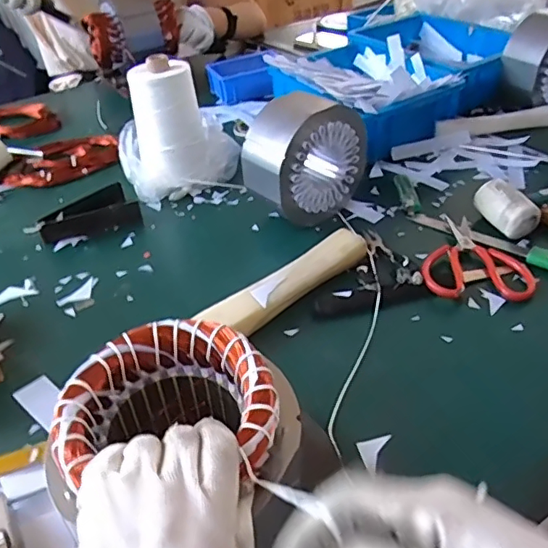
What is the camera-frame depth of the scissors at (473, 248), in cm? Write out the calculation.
Edge pixels: (434, 250), (529, 299)
Actual span parallel to the image plane ≈ 12.2 cm
Span in the image = sqrt((529 - 434)^2 + (299 - 250)^2) = 107 px
Focal length ≈ 550 px
Depth = focal length * actual span / span in the image = 550 * 12.2 / 107 = 62.7 cm
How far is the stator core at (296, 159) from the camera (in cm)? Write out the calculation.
Edge pixels: (304, 92), (304, 227)
Actual span parallel to the image plane ≈ 17.0 cm
Span in the image = 227 - 92 = 135 px
Depth = focal length * actual span / span in the image = 550 * 17.0 / 135 = 69.3 cm
